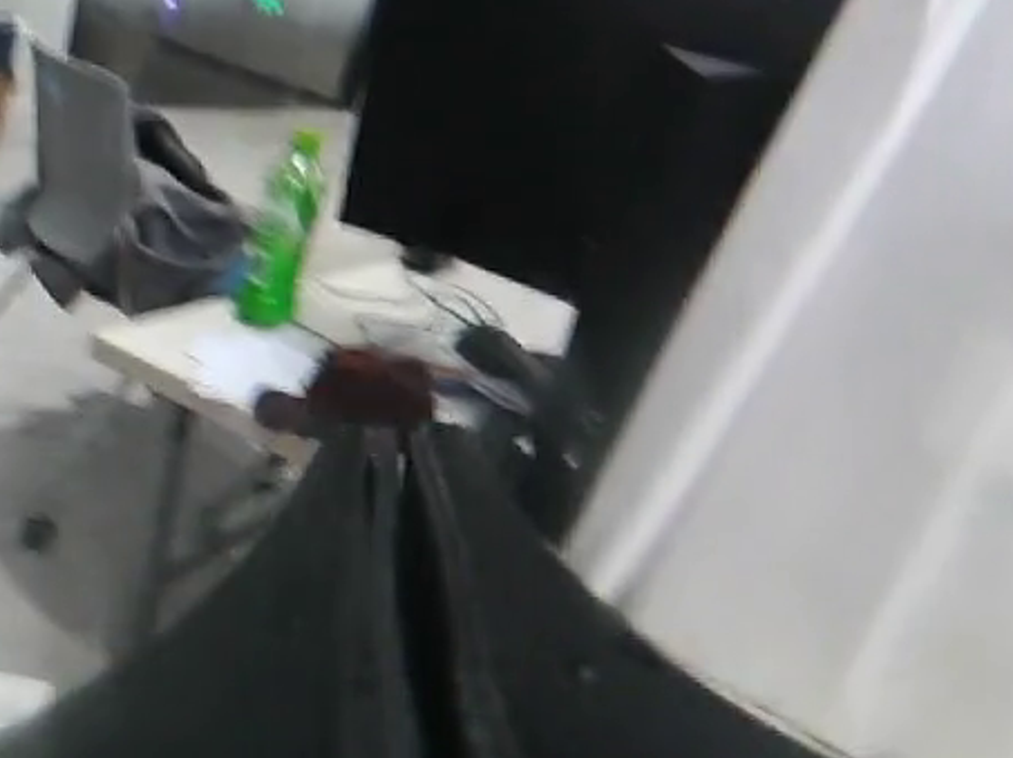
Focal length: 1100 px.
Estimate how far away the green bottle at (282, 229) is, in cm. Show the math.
Physical span: about 22.1 cm
Edge pixels: (261, 327), (305, 131)
Apparent span = sqrt((305 - 261)^2 + (327 - 131)^2) = 201 px
Depth = focal length * physical span / apparent span = 1100 * 22.1 / 201 = 120.9 cm
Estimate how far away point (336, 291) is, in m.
1.372
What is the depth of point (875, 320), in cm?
65.3
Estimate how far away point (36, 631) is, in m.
1.807
